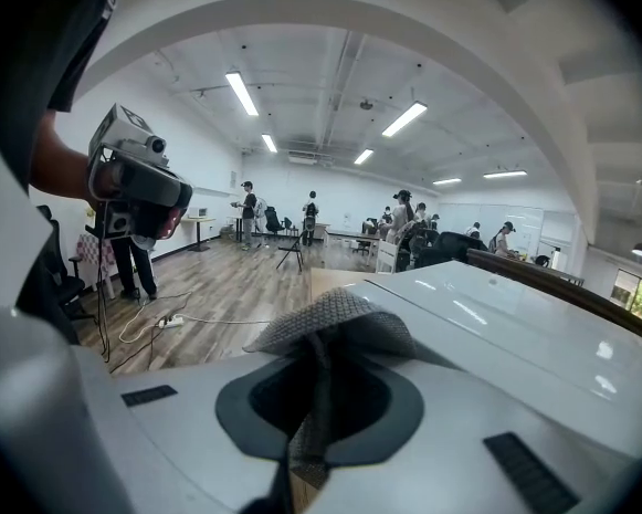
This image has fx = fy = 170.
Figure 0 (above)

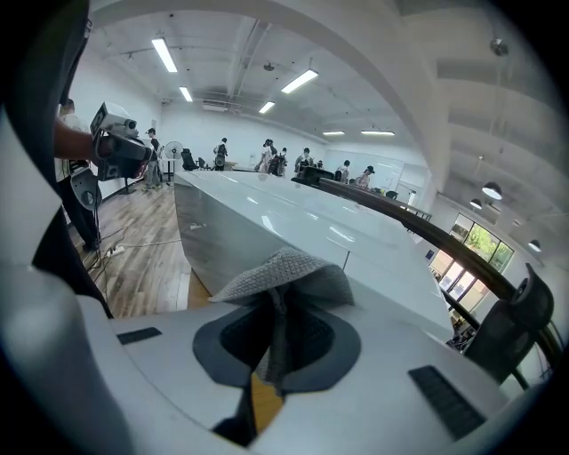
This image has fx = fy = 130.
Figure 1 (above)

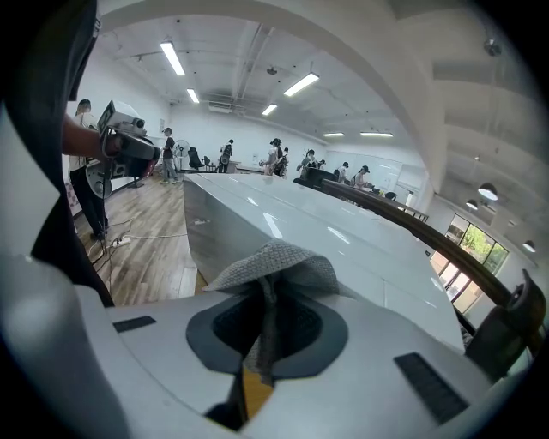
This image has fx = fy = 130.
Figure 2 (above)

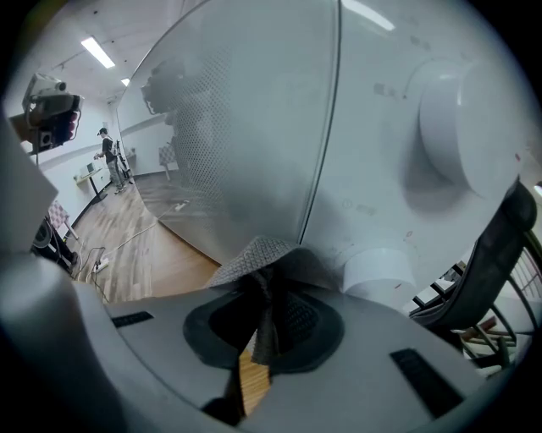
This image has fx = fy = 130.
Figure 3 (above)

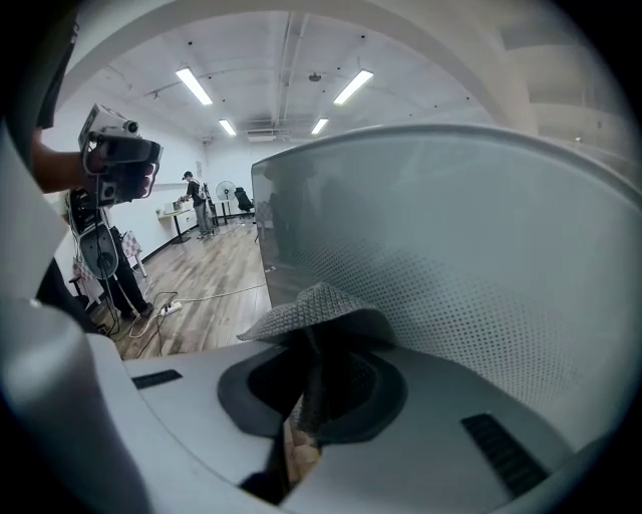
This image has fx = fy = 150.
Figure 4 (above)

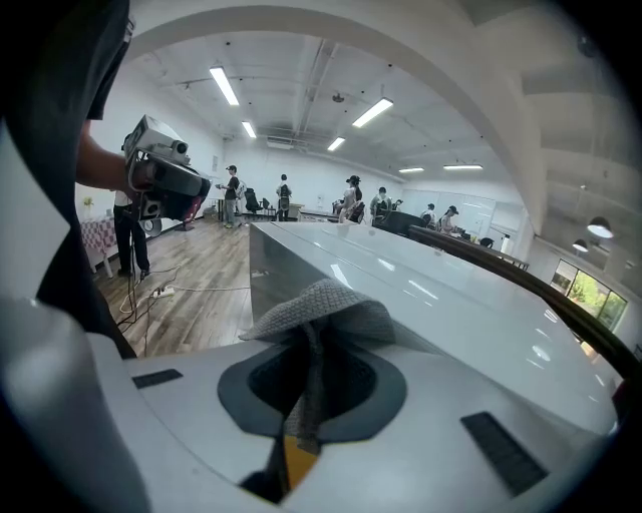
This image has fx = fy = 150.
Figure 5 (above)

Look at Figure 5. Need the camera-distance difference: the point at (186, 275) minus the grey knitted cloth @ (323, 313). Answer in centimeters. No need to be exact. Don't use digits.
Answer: One hundred forty-eight centimetres.
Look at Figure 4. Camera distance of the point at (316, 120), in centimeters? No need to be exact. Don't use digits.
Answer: Four hundred five centimetres.
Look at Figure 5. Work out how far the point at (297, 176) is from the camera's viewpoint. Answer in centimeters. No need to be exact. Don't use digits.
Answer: Five hundred six centimetres.
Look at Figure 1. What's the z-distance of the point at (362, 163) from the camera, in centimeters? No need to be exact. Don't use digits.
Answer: Four hundred fifty-one centimetres.
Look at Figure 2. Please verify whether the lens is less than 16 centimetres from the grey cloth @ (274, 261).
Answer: Yes.
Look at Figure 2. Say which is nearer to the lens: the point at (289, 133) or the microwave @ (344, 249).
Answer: The microwave @ (344, 249).
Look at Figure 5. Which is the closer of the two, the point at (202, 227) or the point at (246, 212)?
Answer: The point at (202, 227).
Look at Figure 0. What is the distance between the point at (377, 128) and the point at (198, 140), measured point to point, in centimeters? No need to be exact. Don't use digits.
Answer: Four hundred twenty-five centimetres.
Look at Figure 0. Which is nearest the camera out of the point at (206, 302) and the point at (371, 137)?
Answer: The point at (206, 302).
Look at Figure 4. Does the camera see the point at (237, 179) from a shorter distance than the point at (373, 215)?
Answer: No.
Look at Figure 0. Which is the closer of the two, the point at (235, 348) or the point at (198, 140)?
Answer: The point at (235, 348).
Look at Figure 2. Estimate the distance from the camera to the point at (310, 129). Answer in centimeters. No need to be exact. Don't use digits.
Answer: Five hundred five centimetres.
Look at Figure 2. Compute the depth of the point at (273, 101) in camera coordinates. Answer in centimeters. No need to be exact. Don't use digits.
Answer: Three hundred ninety-four centimetres.
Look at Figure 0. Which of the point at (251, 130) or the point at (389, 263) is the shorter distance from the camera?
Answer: The point at (389, 263).
